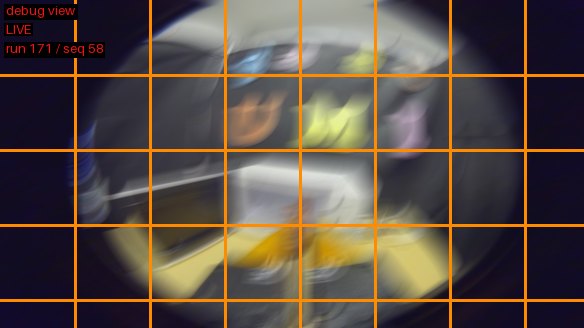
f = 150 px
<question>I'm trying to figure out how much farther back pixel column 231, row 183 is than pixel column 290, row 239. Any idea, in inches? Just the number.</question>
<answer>12.7</answer>
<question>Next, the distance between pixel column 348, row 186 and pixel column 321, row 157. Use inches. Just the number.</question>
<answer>18.0</answer>
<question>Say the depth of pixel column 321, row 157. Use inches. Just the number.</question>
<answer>31.1</answer>
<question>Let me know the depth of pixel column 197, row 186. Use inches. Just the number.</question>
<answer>12.7</answer>
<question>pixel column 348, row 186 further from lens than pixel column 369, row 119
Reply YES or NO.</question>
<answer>NO.</answer>
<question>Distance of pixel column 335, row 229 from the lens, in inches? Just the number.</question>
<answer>13.6</answer>
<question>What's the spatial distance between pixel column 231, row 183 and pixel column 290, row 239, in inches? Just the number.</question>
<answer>15.0</answer>
